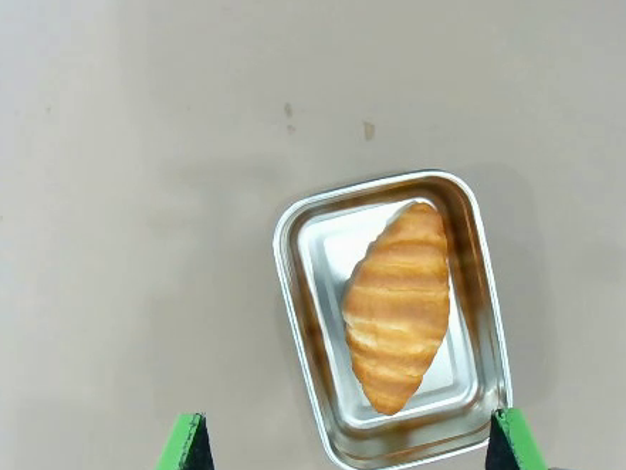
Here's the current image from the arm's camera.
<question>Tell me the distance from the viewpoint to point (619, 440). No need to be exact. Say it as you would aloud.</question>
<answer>Thirty-six centimetres.</answer>
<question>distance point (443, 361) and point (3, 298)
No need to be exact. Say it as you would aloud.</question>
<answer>Thirty-five centimetres.</answer>
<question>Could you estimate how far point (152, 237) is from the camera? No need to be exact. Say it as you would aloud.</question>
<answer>Thirty-six centimetres.</answer>
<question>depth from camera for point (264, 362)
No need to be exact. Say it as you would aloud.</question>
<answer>Thirty-six centimetres.</answer>
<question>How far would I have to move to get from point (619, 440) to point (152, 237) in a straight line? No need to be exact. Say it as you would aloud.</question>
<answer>Forty-one centimetres.</answer>
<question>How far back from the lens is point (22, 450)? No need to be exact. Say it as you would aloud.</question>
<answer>Thirty-eight centimetres.</answer>
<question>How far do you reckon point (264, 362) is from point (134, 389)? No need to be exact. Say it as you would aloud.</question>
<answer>Eleven centimetres.</answer>
